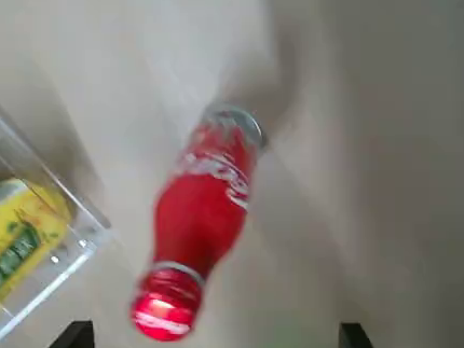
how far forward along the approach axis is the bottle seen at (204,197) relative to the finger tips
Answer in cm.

6.4 cm

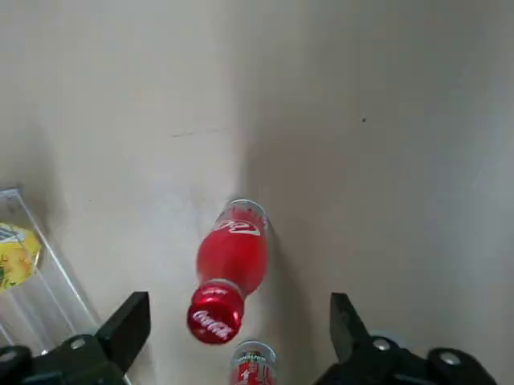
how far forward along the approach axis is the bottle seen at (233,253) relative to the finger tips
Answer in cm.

5.1 cm

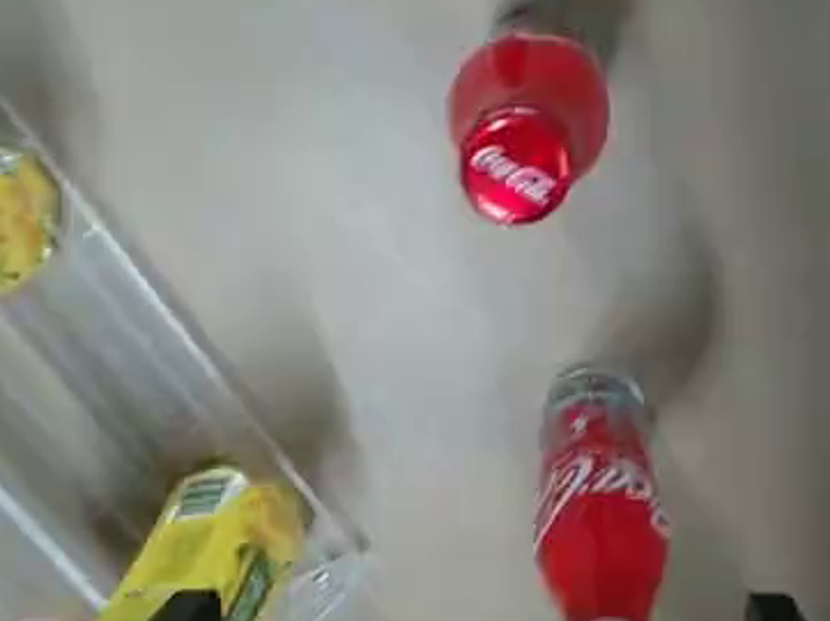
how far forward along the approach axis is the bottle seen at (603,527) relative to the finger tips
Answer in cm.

16.8 cm

